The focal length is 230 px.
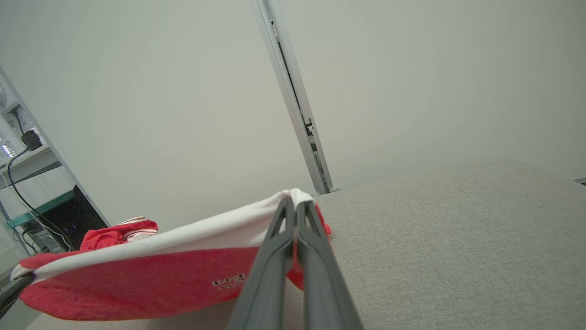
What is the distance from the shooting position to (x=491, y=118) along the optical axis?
63.1 centimetres

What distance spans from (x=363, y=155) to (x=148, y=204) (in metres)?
0.85

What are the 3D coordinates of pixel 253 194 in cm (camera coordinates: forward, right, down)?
(82.9, -14.3, 11.1)

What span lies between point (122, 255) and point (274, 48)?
2.112 ft

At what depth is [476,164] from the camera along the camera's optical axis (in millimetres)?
439

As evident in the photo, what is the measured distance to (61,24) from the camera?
2.252ft

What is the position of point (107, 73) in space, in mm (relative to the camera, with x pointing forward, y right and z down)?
(732, -614, -301)

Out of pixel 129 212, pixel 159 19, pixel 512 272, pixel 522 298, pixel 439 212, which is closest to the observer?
pixel 522 298

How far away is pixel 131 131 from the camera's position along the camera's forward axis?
31.46 inches

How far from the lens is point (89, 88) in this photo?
0.76 meters

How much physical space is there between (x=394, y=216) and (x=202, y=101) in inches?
25.80

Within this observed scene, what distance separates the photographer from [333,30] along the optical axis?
24.18 inches

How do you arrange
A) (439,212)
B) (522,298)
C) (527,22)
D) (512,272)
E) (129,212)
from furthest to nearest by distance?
1. (129,212)
2. (527,22)
3. (439,212)
4. (512,272)
5. (522,298)

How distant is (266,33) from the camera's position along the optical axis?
0.64m

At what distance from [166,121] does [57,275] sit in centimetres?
67.8

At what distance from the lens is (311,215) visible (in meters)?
0.09

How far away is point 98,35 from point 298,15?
63.5 centimetres

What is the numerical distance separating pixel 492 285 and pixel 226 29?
0.77 m

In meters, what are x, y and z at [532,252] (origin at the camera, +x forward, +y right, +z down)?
(0.219, 0.245, 0.090)

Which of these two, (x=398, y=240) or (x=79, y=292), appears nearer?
(x=79, y=292)

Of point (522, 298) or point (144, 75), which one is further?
point (144, 75)

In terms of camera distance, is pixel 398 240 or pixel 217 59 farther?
pixel 217 59

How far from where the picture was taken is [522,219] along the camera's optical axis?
0.27m
